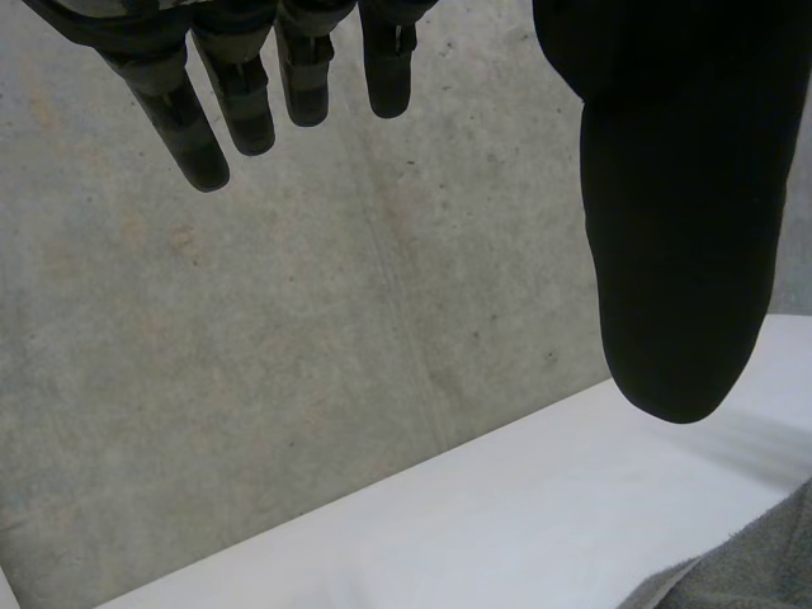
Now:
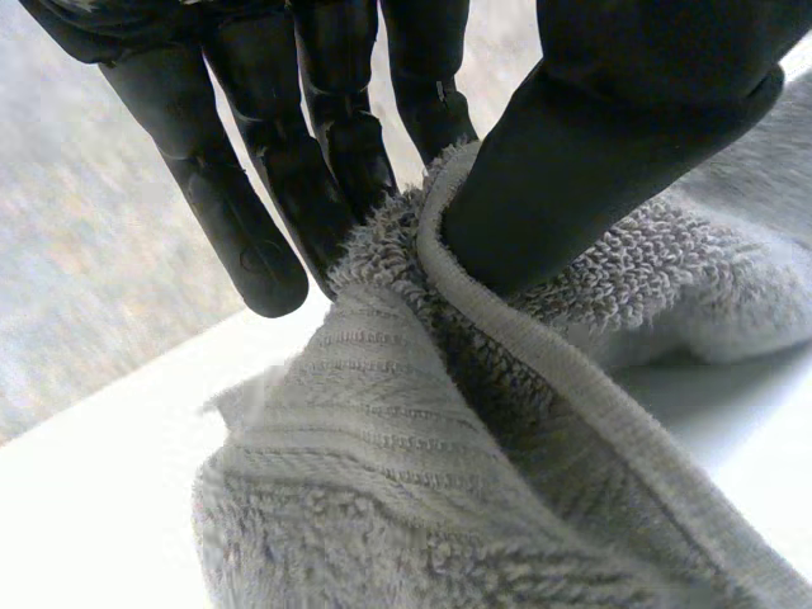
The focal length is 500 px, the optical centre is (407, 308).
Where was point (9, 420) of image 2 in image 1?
[124, 575]
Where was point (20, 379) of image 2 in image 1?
[143, 540]
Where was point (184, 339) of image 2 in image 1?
[279, 520]
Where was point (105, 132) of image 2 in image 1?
[256, 345]
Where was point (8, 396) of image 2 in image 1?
[129, 553]
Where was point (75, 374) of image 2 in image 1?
[185, 541]
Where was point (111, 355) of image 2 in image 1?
[217, 528]
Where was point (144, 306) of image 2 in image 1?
[253, 488]
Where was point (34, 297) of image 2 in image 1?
[171, 472]
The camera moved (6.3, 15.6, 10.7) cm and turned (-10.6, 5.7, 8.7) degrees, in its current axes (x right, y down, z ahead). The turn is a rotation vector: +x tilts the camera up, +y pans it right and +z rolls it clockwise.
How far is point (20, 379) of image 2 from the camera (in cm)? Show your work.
In image 1: (143, 540)
Lens distortion: small
Without the rotation = (143, 540) rotated by (10.6, -5.7, -8.7) degrees = (130, 484)
Disparity in x = 130 - 20 = 110 px
Pixels from centre = 130 - 407 = -277 px
Depth = (focal length · move right - pixels from centre · move ahead) / disparity = (500 · 6.3 - (-277) · 10.7) / 110 = (3150 - (-2963.9)) / 110 = 6113.9 / 110 = 55.6 cm
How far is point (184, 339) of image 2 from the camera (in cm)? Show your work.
In image 1: (279, 520)
Lens distortion: small
Without the rotation = (279, 520) rotated by (10.6, -5.7, -8.7) degrees = (260, 442)
Disparity in y = 442 - 339 = 103 px
Pixels from centre = 442 - 308 = 134 px
Depth = (focal length · move down - pixels from centre · move ahead) / disparity = (500 · 15.6 - 134 · 10.7) / 103 = (7800 - 1433.8) / 103 = 6366.2 / 103 = 61.8 cm
